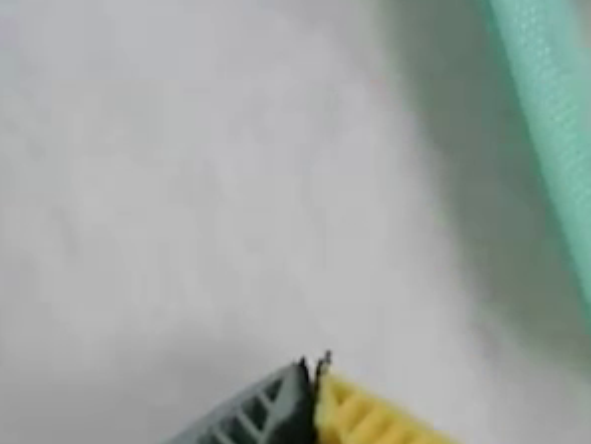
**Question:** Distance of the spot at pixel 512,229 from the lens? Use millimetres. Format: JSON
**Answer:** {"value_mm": 175}

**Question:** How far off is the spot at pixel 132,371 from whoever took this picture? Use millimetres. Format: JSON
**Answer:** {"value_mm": 178}

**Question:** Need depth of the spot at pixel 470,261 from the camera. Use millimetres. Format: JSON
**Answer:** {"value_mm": 175}

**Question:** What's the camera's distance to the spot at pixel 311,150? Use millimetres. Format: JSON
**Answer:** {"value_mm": 180}

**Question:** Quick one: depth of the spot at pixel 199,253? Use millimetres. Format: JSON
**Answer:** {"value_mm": 180}

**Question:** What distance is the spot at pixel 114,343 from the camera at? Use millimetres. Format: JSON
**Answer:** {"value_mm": 179}

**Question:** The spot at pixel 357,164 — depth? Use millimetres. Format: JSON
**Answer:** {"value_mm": 179}

